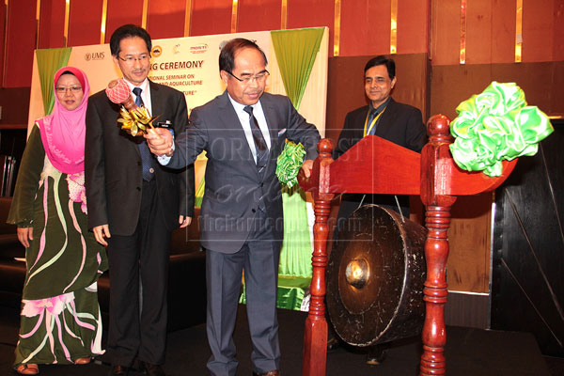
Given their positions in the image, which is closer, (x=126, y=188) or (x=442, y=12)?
(x=126, y=188)

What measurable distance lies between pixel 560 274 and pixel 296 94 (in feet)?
9.17

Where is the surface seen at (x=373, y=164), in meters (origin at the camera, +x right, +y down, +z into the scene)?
(0.34, -0.09, 1.80)

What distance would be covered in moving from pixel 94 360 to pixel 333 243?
1.70 metres

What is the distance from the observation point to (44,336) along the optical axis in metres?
2.74

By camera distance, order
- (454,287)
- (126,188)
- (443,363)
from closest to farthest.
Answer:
(443,363)
(126,188)
(454,287)

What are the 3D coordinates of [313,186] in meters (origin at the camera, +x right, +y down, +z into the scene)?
(0.14, -0.01, 2.12)

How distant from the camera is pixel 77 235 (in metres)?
2.82

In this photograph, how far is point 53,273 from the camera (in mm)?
2754

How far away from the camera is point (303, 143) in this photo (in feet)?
7.76

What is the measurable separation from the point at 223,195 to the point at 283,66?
2.85 metres

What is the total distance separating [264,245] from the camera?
2260mm

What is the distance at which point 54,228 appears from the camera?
2.76 meters

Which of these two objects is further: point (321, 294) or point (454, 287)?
point (454, 287)

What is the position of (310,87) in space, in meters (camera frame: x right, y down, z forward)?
(0.28, -0.96, 4.70)

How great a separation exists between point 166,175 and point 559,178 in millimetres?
3278

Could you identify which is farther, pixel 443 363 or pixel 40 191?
pixel 40 191

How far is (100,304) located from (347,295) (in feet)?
6.28

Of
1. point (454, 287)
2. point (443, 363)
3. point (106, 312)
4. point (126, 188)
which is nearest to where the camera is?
point (443, 363)

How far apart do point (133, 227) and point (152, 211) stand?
0.12m

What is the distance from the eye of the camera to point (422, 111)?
4.32 metres

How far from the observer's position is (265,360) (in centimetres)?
223

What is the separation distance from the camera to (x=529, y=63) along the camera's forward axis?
13.9 ft
